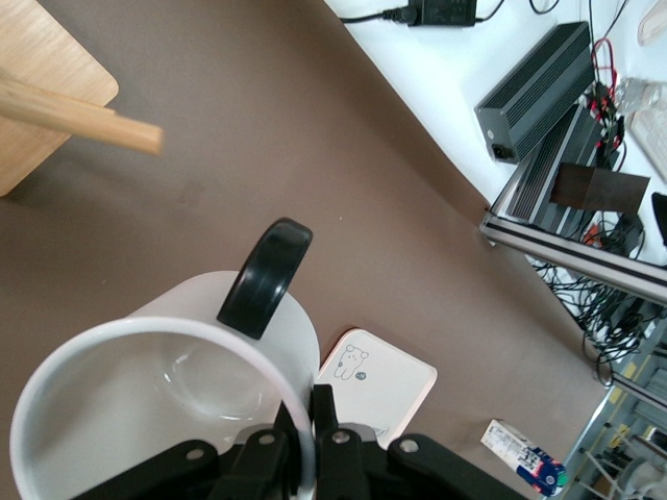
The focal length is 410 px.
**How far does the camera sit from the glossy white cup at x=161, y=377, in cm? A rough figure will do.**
19

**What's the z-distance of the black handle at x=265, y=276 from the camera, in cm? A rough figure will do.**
14

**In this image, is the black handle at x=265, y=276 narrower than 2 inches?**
Yes.

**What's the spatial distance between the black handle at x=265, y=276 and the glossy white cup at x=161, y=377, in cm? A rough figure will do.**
9

